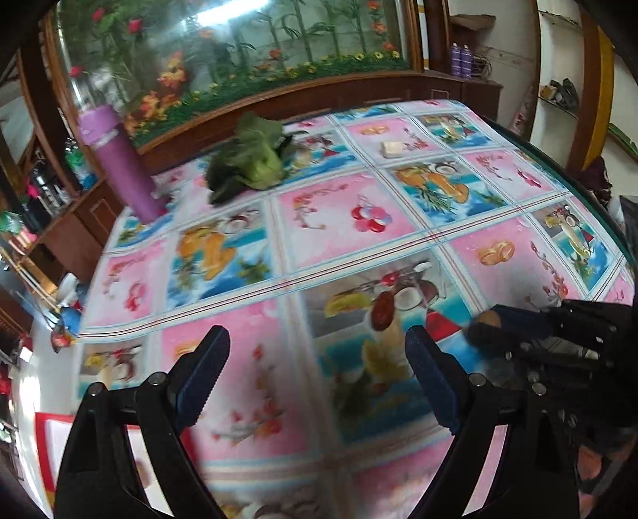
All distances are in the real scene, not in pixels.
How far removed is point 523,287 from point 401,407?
0.154 metres

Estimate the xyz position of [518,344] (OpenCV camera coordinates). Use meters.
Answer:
(0.119, 0.048, 0.102)

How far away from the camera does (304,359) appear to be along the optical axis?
0.552 ft

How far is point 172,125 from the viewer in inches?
34.73

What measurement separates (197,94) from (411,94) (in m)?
1.106

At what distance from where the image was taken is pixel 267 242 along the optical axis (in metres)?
0.251

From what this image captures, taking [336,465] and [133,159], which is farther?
[133,159]

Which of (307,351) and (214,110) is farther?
(214,110)

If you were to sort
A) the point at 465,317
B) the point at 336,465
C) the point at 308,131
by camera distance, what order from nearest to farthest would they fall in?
the point at 336,465 < the point at 465,317 < the point at 308,131

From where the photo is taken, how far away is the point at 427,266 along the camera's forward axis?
198 mm

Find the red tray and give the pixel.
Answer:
[41, 439]

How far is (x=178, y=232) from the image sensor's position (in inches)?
11.71

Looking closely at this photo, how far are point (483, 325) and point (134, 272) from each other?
383 millimetres

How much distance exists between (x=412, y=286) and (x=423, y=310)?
0.076 feet

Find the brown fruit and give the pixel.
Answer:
[487, 318]

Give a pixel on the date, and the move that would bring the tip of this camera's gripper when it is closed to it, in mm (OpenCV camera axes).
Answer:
(382,313), offset (51, 3, 50)

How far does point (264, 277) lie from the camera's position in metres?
0.222

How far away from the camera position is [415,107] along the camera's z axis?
407mm

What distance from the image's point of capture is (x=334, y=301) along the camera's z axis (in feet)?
0.637

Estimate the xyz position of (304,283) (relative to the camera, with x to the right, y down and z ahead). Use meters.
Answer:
(-0.010, 0.017, 0.210)
